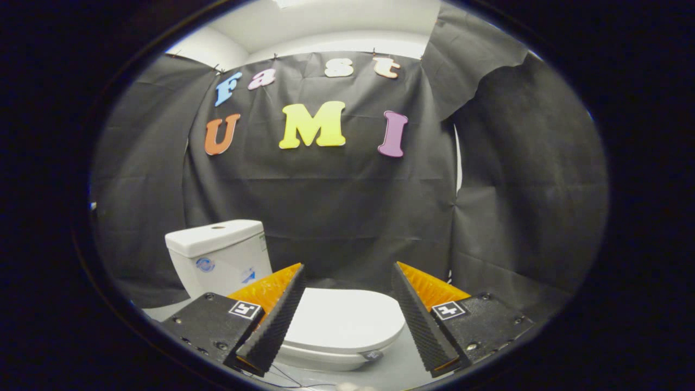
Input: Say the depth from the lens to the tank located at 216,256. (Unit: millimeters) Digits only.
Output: 331
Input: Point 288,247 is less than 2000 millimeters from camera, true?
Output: yes
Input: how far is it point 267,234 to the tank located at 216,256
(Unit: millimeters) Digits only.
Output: 724
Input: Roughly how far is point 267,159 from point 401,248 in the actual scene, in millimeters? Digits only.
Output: 1039
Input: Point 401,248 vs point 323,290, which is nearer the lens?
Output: point 323,290
